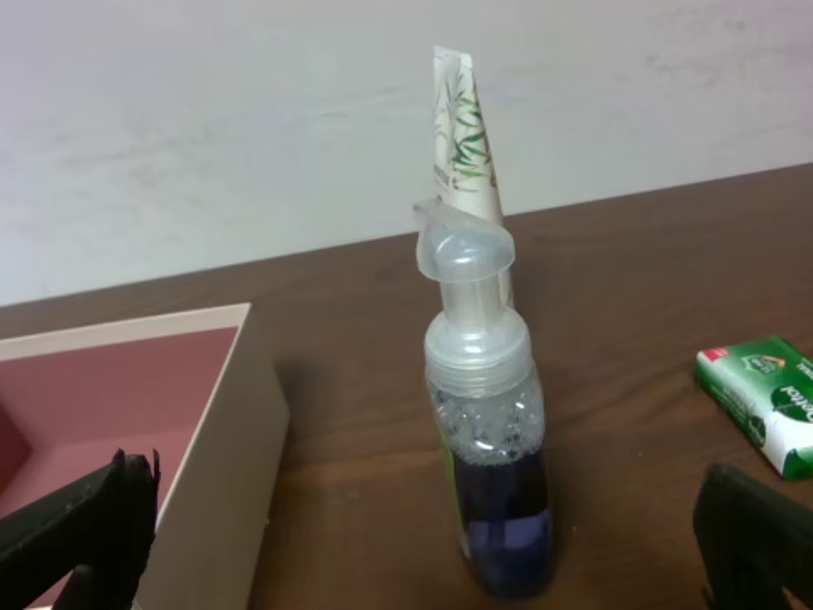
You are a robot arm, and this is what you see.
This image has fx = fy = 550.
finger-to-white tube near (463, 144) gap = 0.227 m
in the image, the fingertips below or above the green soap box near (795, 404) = below
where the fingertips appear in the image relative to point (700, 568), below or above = above
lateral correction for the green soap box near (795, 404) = right
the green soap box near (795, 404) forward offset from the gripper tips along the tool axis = 0.169 m
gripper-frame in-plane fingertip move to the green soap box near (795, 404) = 0.195 m to the right / 0.097 m down
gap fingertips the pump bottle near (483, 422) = 0.107 m
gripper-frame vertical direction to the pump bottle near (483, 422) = down
